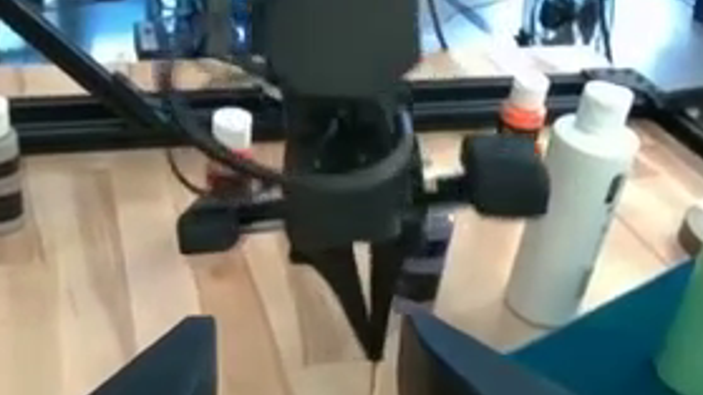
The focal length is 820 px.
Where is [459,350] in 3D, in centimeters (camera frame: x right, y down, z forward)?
(1.2, 1.7, 9.3)

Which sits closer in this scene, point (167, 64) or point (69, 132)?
point (69, 132)

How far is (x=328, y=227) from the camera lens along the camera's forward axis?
0.36 m

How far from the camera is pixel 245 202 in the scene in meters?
0.43

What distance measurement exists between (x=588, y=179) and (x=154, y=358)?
444 millimetres

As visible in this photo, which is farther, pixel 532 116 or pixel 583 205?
pixel 532 116

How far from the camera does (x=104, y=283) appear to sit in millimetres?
540

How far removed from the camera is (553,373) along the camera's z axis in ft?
1.54

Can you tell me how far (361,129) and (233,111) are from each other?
208mm

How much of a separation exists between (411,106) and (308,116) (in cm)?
41.7

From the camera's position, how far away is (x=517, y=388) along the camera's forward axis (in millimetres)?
84

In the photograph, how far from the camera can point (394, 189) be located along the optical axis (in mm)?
359

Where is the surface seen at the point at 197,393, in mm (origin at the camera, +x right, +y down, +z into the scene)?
(-16, 20, 81)

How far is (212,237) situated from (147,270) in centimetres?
16.1

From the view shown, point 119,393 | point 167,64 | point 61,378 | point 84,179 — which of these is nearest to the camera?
point 119,393

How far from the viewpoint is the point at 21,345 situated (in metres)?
0.48

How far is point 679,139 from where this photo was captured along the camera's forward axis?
2.715 feet

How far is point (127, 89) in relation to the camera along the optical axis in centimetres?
66.2

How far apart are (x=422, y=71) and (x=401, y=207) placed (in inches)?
20.58

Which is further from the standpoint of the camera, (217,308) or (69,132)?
(69,132)

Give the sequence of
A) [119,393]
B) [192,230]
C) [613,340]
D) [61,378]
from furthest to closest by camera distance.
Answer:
[613,340] > [61,378] > [192,230] > [119,393]

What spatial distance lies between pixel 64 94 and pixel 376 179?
18.16 inches

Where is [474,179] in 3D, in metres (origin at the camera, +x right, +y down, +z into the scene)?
(0.058, -0.008, 0.409)
